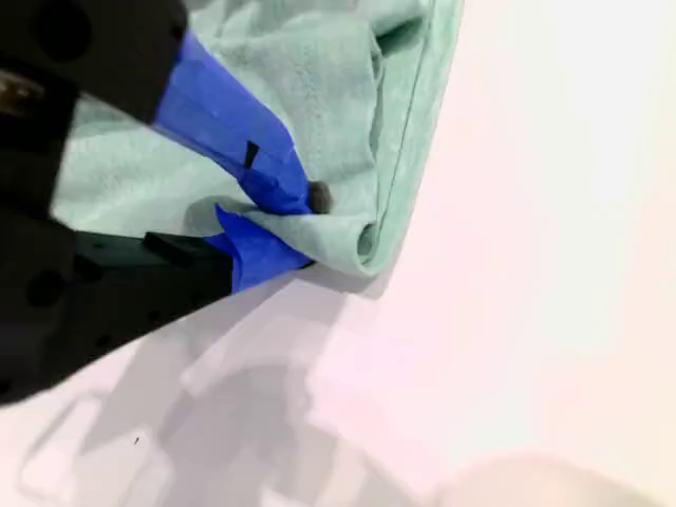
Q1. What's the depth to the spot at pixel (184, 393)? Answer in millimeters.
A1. 145

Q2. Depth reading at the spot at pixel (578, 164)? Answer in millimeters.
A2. 117

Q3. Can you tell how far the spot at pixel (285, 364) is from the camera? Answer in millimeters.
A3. 133

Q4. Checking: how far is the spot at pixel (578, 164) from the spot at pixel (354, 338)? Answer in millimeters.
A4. 77

